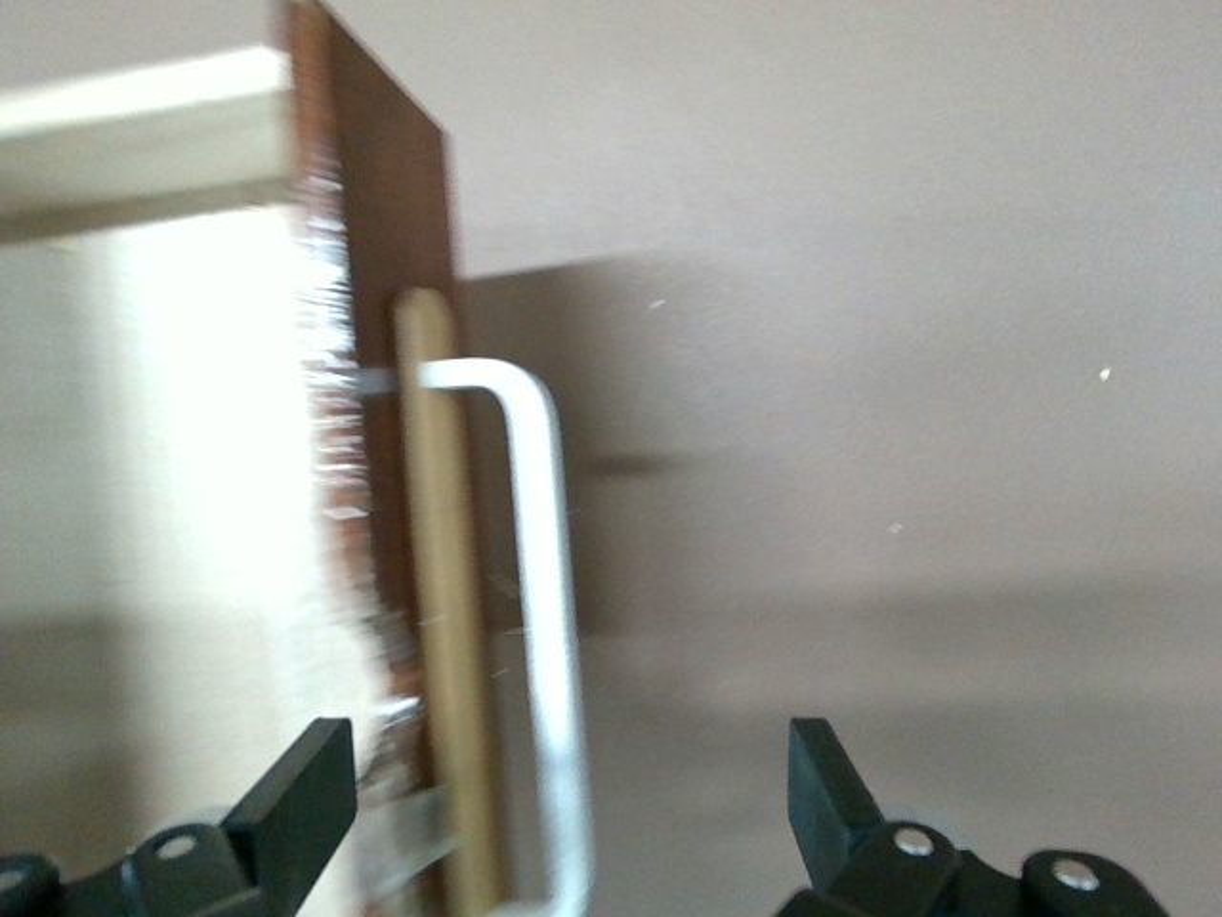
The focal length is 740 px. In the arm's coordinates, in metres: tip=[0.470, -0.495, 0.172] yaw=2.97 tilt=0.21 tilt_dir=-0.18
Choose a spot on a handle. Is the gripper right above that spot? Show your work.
Handle: at (566, 765)
Where the gripper would land: (678, 569)
Error right in the image ≈ -0.012 m
Error up in the image ≈ -0.023 m
Image right, in the arm's axes = (cos(yaw), sin(yaw)) = (cos(2.97), sin(2.97)) = (-0.985, 0.171)
Image up, in the arm's axes = (-sin(yaw), cos(yaw)) = (-0.171, -0.985)
Move = error right × image right + error up × image up = -0.012 × (-0.985, 0.171) + (-0.023) × (-0.171, -0.985) = (0.016, 0.021) m
Target = tip + move = (0.470, -0.495) + (0.016, 0.021) = (0.486, -0.474) m
Distance to move = √(0.016² + 0.021²) = 0.026 m
Lined up (within 0.02 m)? 0.026 ≥ 0.02, so no
